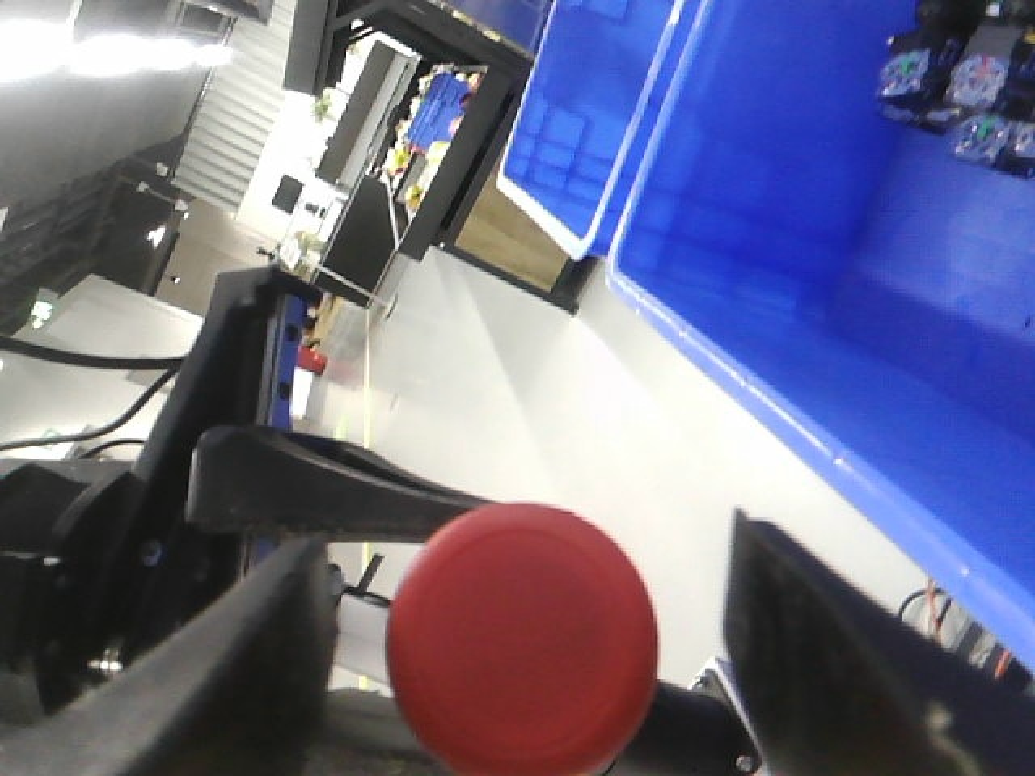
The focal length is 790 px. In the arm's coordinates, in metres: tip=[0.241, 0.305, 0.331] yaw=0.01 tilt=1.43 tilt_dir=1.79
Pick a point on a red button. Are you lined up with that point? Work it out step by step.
Red button: pixel (523, 634)
Where the gripper would land if it went straight down: (532, 587)
Offset right in the picture ≈ 0.000 m
Offset up in the picture ≈ -0.008 m
Picture right, in the arm's axes = (cos(yaw), sin(yaw)) = (cos(0.01), sin(0.01)) = (1.000, 0.010)
Picture up, in the arm's axes = (-sin(yaw), cos(yaw)) = (-0.010, 1.000)
Move = offset right · picture right + offset up · picture up = 0.000 · (1.000, 0.010) + (-0.008) · (-0.010, 1.000) = (0.000, -0.008) m
Target = tip + move = (0.241, 0.305) + (0.000, -0.008) = (0.241, 0.297) m
Distance to move = √(0.000² + (-0.008)²) = 0.008 m
Lined up (within 0.02 m)? 0.008 < 0.02, so yes
